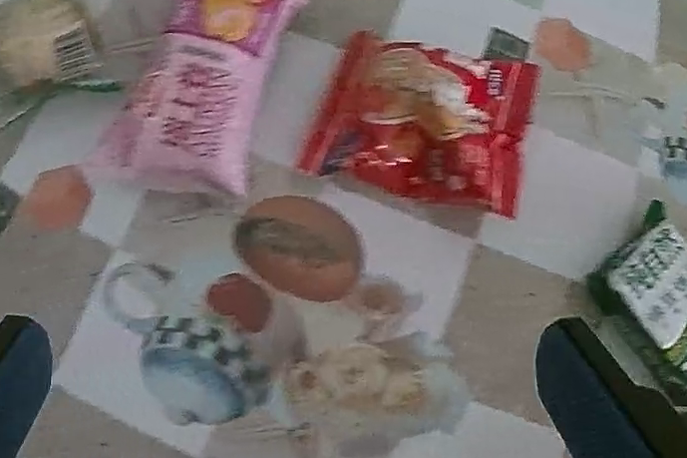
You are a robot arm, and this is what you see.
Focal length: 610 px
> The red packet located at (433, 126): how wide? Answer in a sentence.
I'd put it at 8.2 centimetres.
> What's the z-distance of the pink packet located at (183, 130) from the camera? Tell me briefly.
22.5 centimetres from the camera.
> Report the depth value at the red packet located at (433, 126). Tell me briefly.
22.6 centimetres or so.
